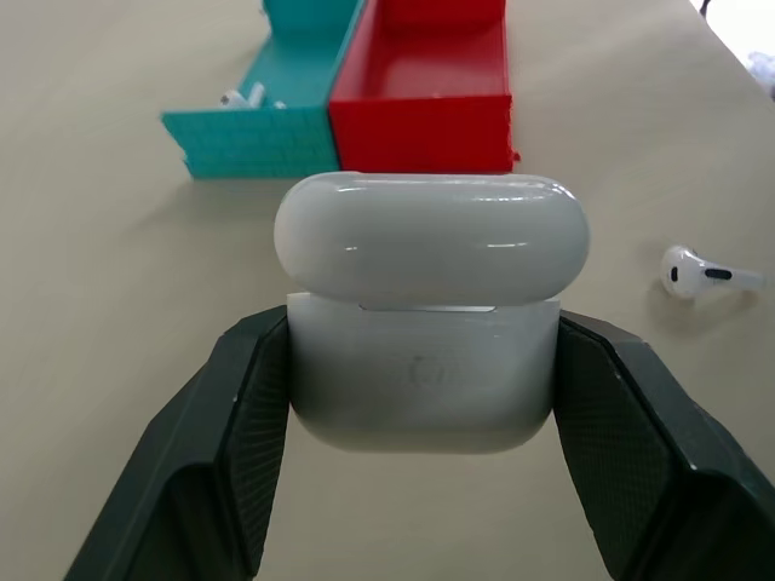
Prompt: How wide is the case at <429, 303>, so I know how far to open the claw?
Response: 2.0 in.

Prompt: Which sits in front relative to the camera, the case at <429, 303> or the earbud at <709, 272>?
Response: The case.

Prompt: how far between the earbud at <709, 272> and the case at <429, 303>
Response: 7.3 in.

